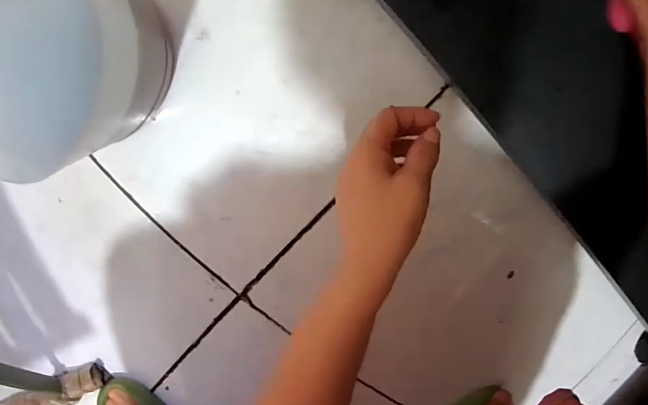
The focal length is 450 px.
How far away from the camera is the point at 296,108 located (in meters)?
0.430

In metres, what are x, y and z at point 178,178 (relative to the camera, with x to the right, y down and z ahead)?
(-0.151, -0.021, 0.440)

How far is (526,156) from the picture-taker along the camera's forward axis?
14.40 inches

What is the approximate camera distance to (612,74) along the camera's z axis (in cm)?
33.6

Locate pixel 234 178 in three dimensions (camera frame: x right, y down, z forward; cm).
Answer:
(-9.1, -2.3, 44.5)

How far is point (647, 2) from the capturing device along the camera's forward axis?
0.278 m

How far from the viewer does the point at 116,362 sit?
0.494 metres

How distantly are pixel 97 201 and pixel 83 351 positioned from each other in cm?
20.6

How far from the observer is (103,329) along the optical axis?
0.479 metres

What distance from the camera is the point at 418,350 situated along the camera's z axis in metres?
0.563

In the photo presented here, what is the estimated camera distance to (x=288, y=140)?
1.434ft

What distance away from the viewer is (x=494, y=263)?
1.677 ft

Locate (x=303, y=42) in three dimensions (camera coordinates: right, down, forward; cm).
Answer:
(-2.5, -15.4, 41.5)
